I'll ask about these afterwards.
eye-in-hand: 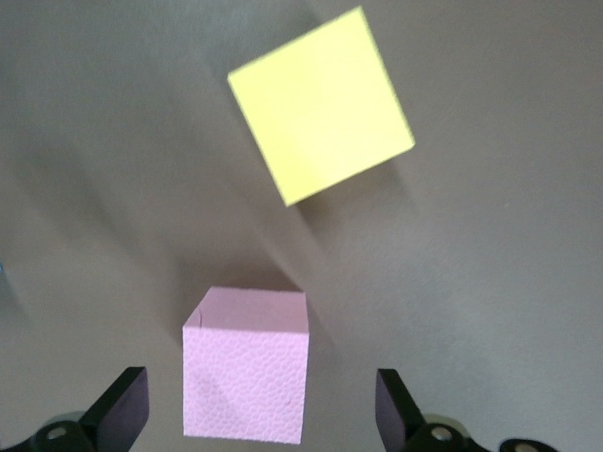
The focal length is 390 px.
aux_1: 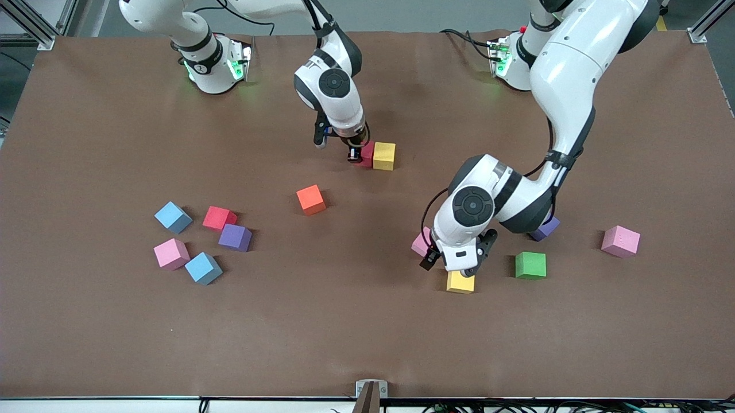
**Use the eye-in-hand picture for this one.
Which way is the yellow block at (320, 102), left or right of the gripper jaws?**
right

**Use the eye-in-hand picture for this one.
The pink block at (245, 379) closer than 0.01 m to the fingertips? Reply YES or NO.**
NO

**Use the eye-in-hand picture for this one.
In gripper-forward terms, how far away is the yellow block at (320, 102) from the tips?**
0.007 m

